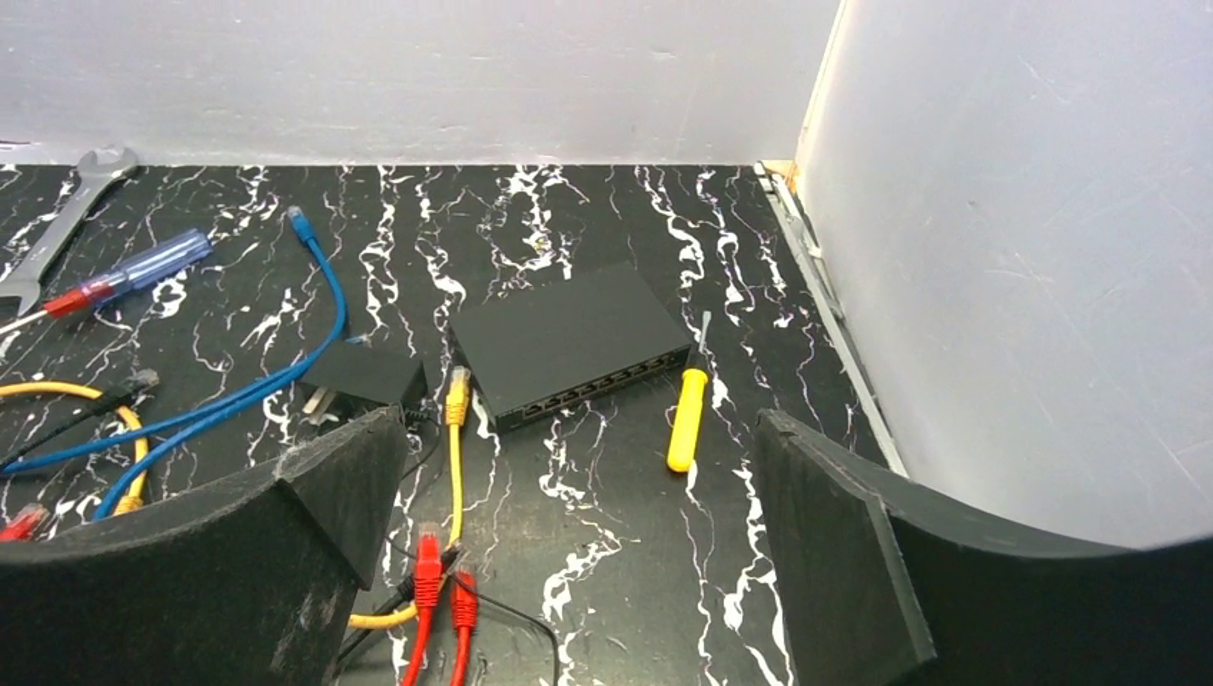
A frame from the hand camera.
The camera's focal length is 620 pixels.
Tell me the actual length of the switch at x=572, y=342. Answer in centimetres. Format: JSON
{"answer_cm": 16}
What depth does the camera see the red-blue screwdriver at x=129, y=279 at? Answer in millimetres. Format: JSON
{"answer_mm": 480}
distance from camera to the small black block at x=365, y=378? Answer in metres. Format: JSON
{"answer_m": 0.42}
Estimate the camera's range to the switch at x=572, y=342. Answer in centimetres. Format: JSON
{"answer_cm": 46}
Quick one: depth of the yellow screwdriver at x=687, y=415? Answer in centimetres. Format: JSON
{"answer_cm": 44}
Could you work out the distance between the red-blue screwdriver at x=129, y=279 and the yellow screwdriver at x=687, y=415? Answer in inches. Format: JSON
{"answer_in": 17}
